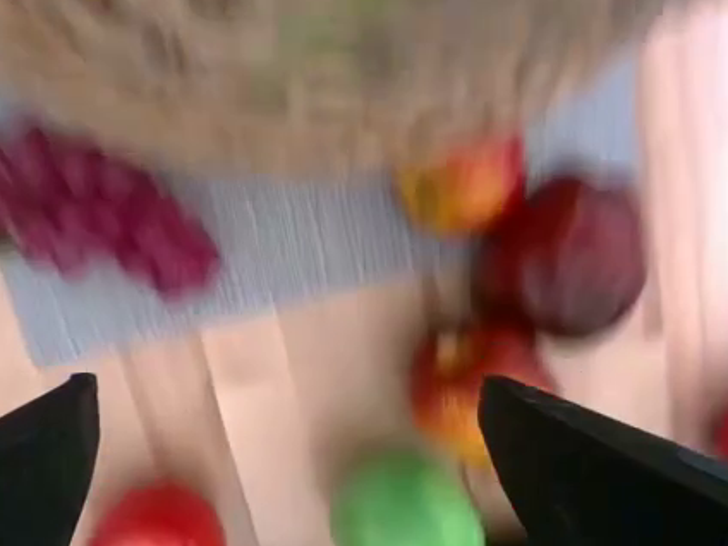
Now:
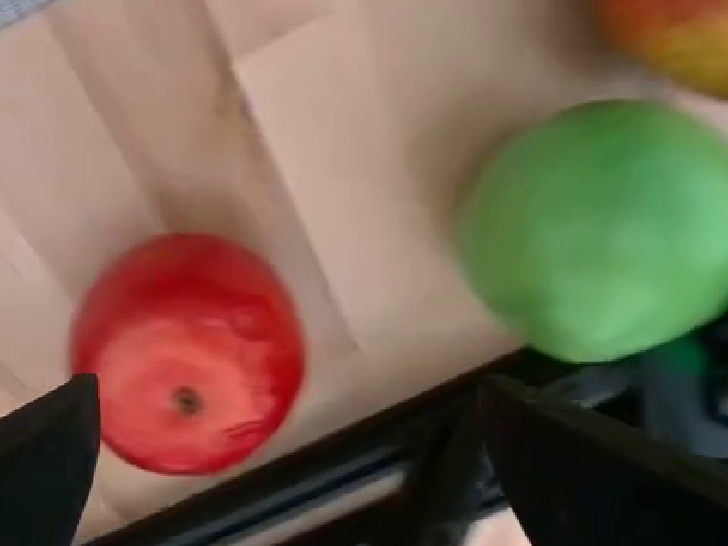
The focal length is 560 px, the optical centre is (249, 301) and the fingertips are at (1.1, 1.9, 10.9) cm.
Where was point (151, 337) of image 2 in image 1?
out of view
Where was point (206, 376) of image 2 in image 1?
out of view
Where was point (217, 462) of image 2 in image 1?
out of view
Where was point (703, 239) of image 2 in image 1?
out of view
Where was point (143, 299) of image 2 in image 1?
[136, 523]
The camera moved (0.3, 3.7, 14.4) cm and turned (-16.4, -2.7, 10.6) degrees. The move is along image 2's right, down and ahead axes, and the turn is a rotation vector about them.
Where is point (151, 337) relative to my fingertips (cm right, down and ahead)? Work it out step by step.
In image 1: out of view, so can't triangulate
Estimated depth ≈ 16.5 cm
Right of the camera = (x − centre x) × depth / focal length = (151 − 249) × 16.5 / 560 = -2.9 cm
Down from the camera = (y − centre y) × depth / focal length = (337 − 301) × 16.5 / 560 = 1.1 cm
From the fingertips = (right, down, depth) − fingertips = (-2.9, 1.1, 16.5) − (1.1, 1.9, 10.9) = (-4.0, -0.8, 5.6) cm
If I closed now, would that point be between the fingertips? no
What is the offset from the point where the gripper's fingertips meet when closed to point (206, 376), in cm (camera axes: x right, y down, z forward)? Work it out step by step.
In image 1: out of view, so can't triangulate
Estimated depth ≈ 16.8 cm
Right of the camera = (x − centre x) × depth / focal length = (206 − 249) × 16.8 / 560 = -1.3 cm
Down from the camera = (y − centre y) × depth / focal length = (376 − 301) × 16.8 / 560 = 2.2 cm
From the fingertips = (right, down, depth) − fingertips = (-1.3, 2.2, 16.8) − (1.1, 1.9, 10.9) = (-2.4, 0.3, 5.9) cm
If I closed now, would that point be between the fingertips? no
